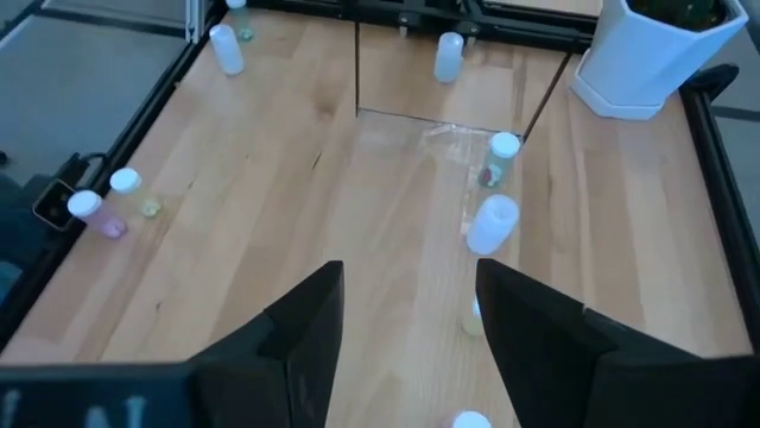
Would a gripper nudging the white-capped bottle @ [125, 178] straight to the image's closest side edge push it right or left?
left
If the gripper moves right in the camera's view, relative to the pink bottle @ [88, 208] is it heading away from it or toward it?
away from it
